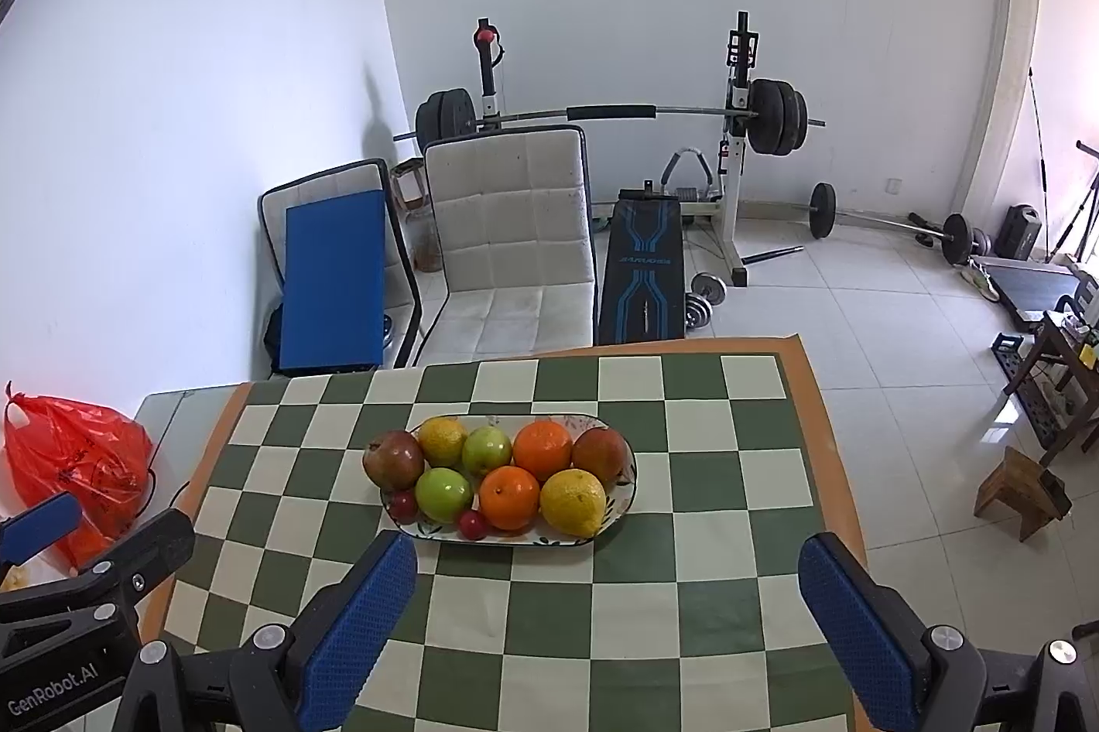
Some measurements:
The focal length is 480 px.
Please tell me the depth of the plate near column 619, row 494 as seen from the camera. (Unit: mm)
Roughly 478 millimeters from the viewpoint.
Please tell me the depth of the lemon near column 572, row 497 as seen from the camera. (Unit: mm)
Roughly 426 millimeters from the viewpoint.
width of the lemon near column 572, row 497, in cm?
Around 6.2 centimeters, I'd say.
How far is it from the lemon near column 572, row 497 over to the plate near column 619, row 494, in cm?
About 6.9 centimeters apart.
